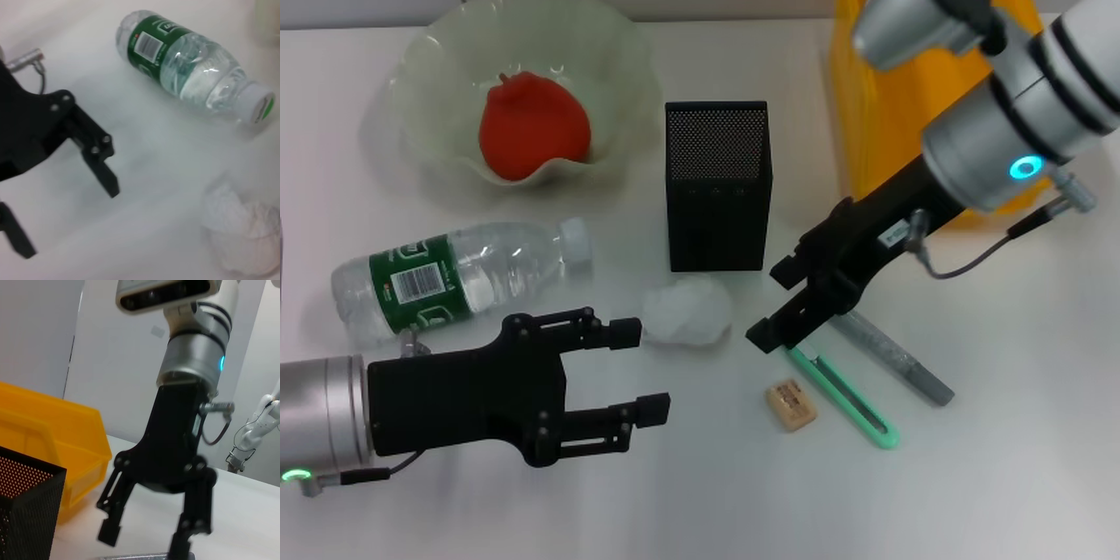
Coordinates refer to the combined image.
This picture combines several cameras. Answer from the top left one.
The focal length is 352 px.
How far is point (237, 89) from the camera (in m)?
0.287
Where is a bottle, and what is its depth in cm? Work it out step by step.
Pixel: (194, 64)
Edges: (178, 99), (209, 40)
Apparent size = sqrt((209 - 178)^2 + (99 - 40)^2) = 67 px
Physical size ≈ 5.8 cm
Depth = focal length * physical size / apparent size = 352 * 5.8 / 67 = 30.5 cm
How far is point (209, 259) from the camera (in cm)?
26.2
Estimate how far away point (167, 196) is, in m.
0.301
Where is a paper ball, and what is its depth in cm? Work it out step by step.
Pixel: (247, 236)
Edges: (222, 265), (256, 202)
Apparent size = sqrt((256 - 222)^2 + (265 - 202)^2) = 72 px
Physical size ≈ 5.4 cm
Depth = focal length * physical size / apparent size = 352 * 5.4 / 72 = 26.4 cm
